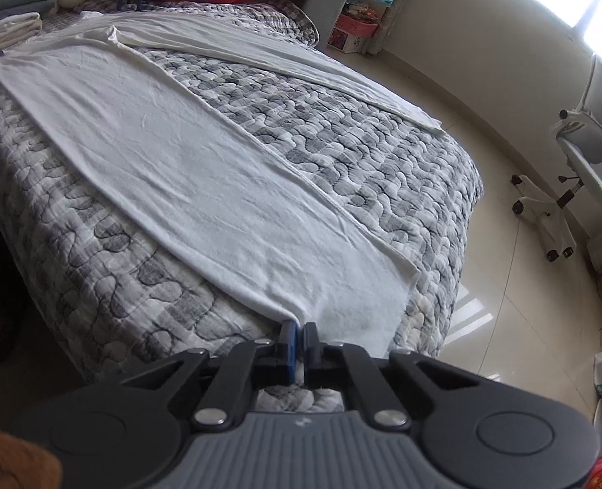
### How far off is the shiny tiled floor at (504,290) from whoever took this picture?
35.3 inches.

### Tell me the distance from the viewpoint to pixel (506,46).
51.7 inches.

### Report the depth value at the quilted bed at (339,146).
11.1 inches.

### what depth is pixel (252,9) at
22.6 inches.

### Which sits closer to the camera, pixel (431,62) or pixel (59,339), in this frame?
Pixel (59,339).

